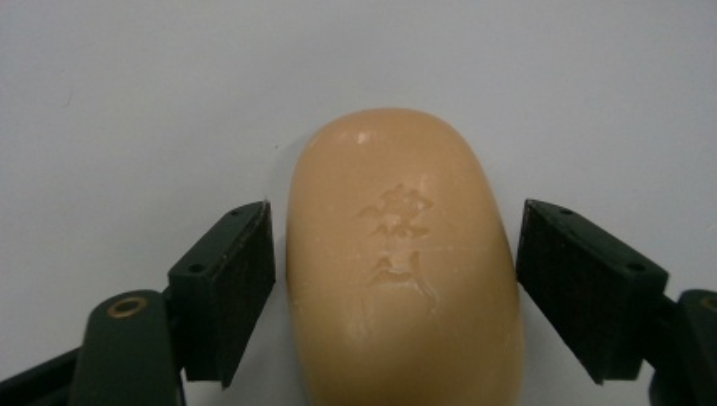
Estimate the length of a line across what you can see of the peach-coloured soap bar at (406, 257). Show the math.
Actual size: about 5.4 cm
Opposite edges: (288, 257), (509, 257)
Apparent size = 509 - 288 = 221 px
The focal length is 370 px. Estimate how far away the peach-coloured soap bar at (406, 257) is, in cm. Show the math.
Distance from the camera = focal length * actual size / apparent size = 370 * 5.4 / 221 = 9.0 cm
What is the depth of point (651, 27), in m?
0.147
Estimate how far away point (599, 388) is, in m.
0.097
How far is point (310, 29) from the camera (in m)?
0.146
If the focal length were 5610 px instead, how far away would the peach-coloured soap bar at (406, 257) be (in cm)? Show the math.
Distance from the camera = focal length * actual size / apparent size = 5610 * 5.4 / 221 = 137.1 cm
